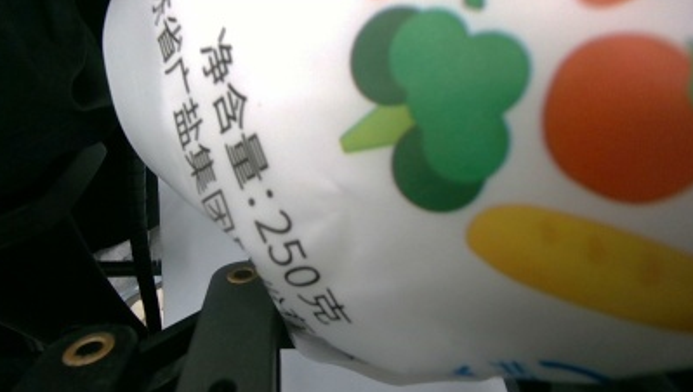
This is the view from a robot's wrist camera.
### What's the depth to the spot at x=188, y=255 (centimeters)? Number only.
22.1

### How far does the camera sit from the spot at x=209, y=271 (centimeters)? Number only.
20.6

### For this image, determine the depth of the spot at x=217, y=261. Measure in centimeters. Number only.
20.9

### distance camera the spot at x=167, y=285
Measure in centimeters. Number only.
21.3

